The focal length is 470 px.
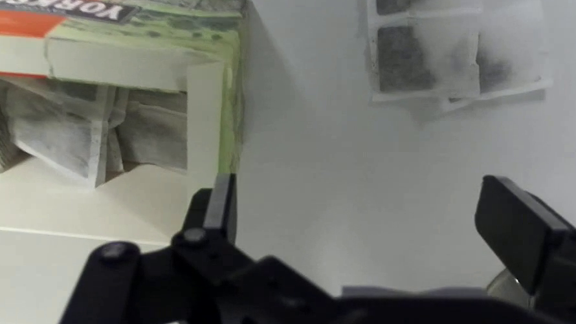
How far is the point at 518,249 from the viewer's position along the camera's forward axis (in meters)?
0.141

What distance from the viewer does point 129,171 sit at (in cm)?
34.2

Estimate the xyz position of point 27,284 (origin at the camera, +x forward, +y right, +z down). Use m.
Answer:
(0.333, -0.183, 0.086)

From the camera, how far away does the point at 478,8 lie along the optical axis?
33.4 cm

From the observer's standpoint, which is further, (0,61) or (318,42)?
(318,42)

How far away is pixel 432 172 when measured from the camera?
1.359ft

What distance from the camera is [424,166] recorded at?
0.411 metres

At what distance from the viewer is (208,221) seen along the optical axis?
0.425ft

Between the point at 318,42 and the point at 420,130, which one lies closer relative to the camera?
the point at 318,42

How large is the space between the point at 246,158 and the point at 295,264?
0.434 feet

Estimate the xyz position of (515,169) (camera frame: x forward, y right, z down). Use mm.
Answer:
(412, 194, 6)

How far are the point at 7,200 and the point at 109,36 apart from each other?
0.160 meters

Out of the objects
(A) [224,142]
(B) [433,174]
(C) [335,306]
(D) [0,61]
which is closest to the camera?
(C) [335,306]

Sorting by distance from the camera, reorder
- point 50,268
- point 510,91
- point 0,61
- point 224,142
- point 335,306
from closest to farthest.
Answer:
point 335,306, point 0,61, point 224,142, point 50,268, point 510,91

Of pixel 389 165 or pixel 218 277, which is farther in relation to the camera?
pixel 389 165

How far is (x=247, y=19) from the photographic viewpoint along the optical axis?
0.327 metres

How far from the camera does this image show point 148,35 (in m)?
0.230

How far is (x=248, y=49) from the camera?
0.350 metres

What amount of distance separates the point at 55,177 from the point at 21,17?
5.32 inches

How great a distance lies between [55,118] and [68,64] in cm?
9.8

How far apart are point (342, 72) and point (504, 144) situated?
152 millimetres

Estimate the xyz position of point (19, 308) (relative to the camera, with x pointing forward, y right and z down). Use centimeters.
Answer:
(35.1, -19.9, 10.9)

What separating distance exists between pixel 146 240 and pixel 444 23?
25.4cm
